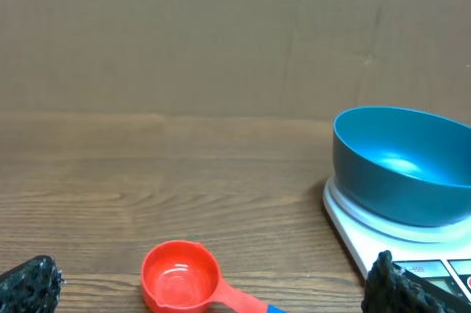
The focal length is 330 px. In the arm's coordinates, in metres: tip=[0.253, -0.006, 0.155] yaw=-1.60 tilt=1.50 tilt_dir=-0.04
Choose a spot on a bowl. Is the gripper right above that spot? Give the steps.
Bowl: pixel (423, 169)
Spot straight below the gripper: below the picture
Offset right in the picture ~ 0.255 m
Offset up in the picture ~ 0.263 m
Picture right, in the arm's axes = (cos(yaw), sin(yaw)) = (cos(-1.60), sin(-1.60)) = (-0.029, -1.000)
Picture up, in the arm's axes = (-sin(yaw), cos(yaw)) = (1.000, -0.029)
Move = offset right * picture right + offset up * picture up = 0.255 * (-0.029, -1.000) + 0.263 * (1.000, -0.029) = (0.256, -0.263) m
Goal = tip + move = (0.253, -0.006) + (0.256, -0.263) = (0.509, -0.269) m
Length of the move = sqrt(0.256**2 + (-0.263)**2) = 0.367 m
Lined up (within 0.02 m)? 0.367 >= 0.02, so no
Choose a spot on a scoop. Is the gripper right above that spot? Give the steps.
Scoop: pixel (184, 284)
Spot straight below the gripper: below the picture
Offset right in the picture ~ -0.018 m
Offset up in the picture ~ 0.121 m
Picture right, in the arm's axes = (cos(yaw), sin(yaw)) = (cos(-1.60), sin(-1.60)) = (-0.029, -1.000)
Picture up, in the arm's axes = (-sin(yaw), cos(yaw)) = (1.000, -0.029)
Move = offset right * picture right + offset up * picture up = -0.018 * (-0.029, -1.000) + 0.121 * (1.000, -0.029) = (0.122, 0.014) m
Goal = tip + move = (0.253, -0.006) + (0.122, 0.014) = (0.375, 0.008) m
Length of the move = sqrt(0.122**2 + 0.014**2) = 0.123 m
Lined up (within 0.02 m)? 0.123 >= 0.02, so no
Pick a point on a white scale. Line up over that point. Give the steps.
White scale: pixel (452, 254)
Spot straight below the gripper: below the picture
Offset right in the picture ~ 0.232 m
Offset up in the picture ~ 0.152 m
Picture right, in the arm's axes = (cos(yaw), sin(yaw)) = (cos(-1.60), sin(-1.60)) = (-0.029, -1.000)
Picture up, in the arm's axes = (-sin(yaw), cos(yaw)) = (1.000, -0.029)
Move = offset right * picture right + offset up * picture up = 0.232 * (-0.029, -1.000) + 0.152 * (1.000, -0.029) = (0.145, -0.236) m
Goal = tip + move = (0.253, -0.006) + (0.145, -0.236) = (0.398, -0.242) m
Length of the move = sqrt(0.145**2 + (-0.236)**2) = 0.277 m
Lined up already (within 0.02 m)? 0.277 >= 0.02, so no
